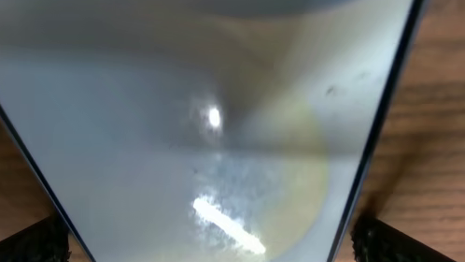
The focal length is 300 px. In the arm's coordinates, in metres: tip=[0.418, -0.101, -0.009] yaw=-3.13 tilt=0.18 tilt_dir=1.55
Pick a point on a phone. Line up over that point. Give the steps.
Phone: pixel (186, 74)
Spot straight below the gripper: (211, 230)
Gap right in the image ≈ -0.005 m
Gap up in the image ≈ 0.058 m
Image right, in the arm's axes = (cos(yaw), sin(yaw)) = (cos(-3.13), sin(-3.13)) = (-1.000, -0.012)
Image up, in the arm's axes = (-sin(yaw), cos(yaw)) = (0.012, -1.000)
Move = gap right · image right + gap up · image up = -0.005 · (-1.000, -0.012) + 0.058 · (0.012, -1.000) = (0.006, -0.058) m
New position = tip + move = (0.418, -0.101) + (0.006, -0.058) = (0.424, -0.159) m
Distance to move = √(0.006² + (-0.058)²) = 0.058 m
Lined up already (within 0.02 m)? 0.058 ≥ 0.02, so no
